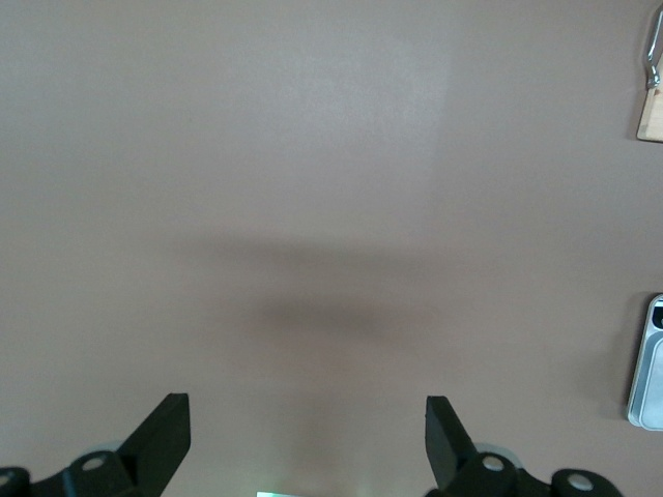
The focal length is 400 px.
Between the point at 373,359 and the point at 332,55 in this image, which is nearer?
the point at 332,55

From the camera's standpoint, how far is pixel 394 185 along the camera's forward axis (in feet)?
1.726

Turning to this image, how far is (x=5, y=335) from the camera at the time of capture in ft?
1.894

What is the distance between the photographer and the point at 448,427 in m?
0.124

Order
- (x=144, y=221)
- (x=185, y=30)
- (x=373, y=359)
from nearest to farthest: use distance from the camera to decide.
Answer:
(x=185, y=30), (x=144, y=221), (x=373, y=359)

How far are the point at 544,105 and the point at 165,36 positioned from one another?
0.479 meters

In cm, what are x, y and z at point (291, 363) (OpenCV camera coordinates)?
(-6.3, 16.1, 58.3)

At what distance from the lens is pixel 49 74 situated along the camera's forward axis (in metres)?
0.497

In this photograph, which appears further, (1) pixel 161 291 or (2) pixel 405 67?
(1) pixel 161 291

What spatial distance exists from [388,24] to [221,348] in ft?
1.587

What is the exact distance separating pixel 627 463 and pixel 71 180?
909mm

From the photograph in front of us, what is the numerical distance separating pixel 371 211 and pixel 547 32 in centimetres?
30.4

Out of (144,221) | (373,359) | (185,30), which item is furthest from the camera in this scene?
(373,359)

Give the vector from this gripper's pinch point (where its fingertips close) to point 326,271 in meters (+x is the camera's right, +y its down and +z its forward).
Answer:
(-0.001, -0.037, 0.388)

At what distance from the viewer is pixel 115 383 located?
59.3 centimetres

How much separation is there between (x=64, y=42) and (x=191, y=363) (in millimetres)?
448

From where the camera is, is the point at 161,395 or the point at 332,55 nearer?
the point at 332,55

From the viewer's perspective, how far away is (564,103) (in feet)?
1.648

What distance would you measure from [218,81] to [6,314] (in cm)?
44.9

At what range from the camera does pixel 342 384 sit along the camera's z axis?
0.590 metres

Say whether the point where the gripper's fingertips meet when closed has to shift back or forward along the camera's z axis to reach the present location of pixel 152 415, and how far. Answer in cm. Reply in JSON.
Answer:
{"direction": "back", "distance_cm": 2.7}

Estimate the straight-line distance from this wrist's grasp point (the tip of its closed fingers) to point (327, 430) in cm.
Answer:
48.9

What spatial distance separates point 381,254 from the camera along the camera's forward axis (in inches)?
21.51

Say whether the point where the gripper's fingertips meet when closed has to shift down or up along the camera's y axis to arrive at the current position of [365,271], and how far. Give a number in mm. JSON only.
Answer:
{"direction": "up", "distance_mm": 37}

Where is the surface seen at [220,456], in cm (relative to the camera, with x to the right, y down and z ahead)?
(-17.8, 31.5, 61.9)

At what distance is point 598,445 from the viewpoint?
0.611 metres

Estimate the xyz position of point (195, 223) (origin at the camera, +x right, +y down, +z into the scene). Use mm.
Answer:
(-187, -40, 539)
